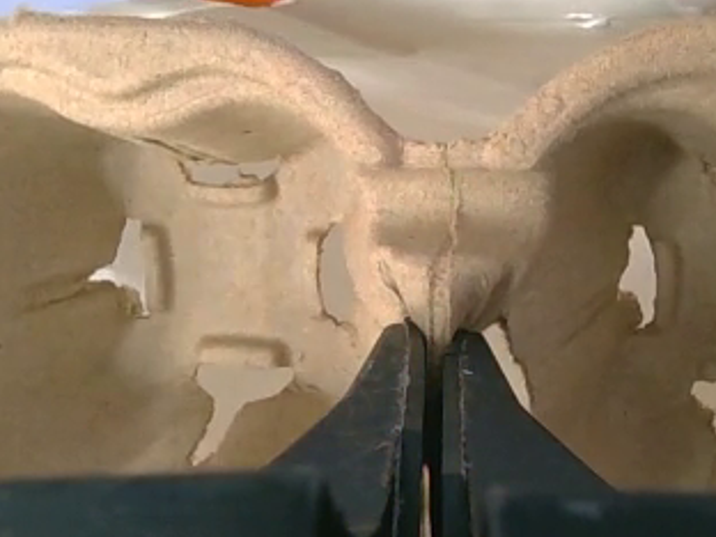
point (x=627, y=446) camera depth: 0.167 m
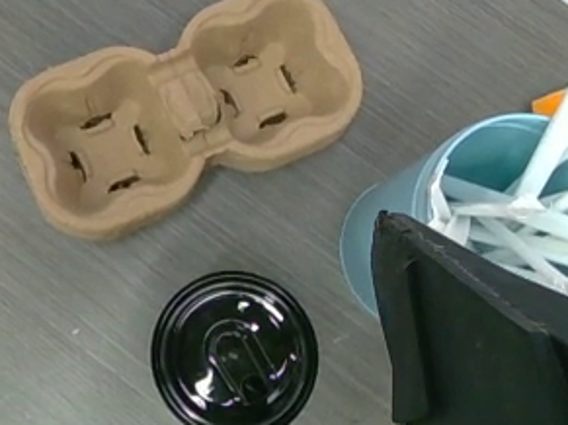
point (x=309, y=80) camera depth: 0.505 m
